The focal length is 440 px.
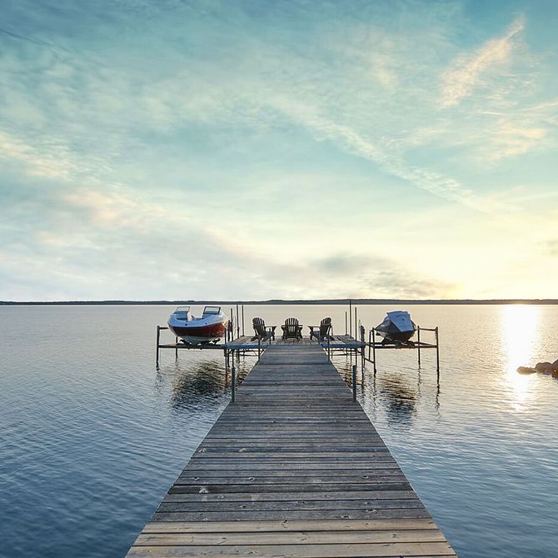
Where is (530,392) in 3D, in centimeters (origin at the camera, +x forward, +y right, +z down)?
(2863, 1632, 747)

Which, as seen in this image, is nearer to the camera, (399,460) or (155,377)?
(399,460)

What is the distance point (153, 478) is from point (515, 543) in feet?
33.3

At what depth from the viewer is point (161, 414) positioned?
22.5 meters

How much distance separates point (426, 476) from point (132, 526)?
8.89m

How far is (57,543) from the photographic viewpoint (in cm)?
1013

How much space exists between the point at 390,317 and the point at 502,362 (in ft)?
52.9

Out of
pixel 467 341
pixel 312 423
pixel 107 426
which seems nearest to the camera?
pixel 312 423

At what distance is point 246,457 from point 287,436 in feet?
5.25

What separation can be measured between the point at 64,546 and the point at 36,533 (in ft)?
3.73

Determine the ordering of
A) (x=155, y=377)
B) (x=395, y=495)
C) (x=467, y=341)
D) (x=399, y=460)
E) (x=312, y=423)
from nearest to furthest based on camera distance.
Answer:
(x=395, y=495) → (x=312, y=423) → (x=399, y=460) → (x=155, y=377) → (x=467, y=341)

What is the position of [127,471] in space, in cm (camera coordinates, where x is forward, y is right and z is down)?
(1447, -499, 638)

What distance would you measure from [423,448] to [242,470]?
11.3m

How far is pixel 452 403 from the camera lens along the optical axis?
25.2 meters

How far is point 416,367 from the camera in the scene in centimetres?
4016

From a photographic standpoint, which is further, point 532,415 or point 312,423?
point 532,415

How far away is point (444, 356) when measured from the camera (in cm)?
4853

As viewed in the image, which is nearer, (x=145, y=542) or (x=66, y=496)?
(x=145, y=542)

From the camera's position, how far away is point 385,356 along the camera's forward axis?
48.8m

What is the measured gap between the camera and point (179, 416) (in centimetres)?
2221

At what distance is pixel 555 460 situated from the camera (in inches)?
615

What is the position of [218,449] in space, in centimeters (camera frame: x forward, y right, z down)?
(930, -127, 362)

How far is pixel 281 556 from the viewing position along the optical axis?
5.09m
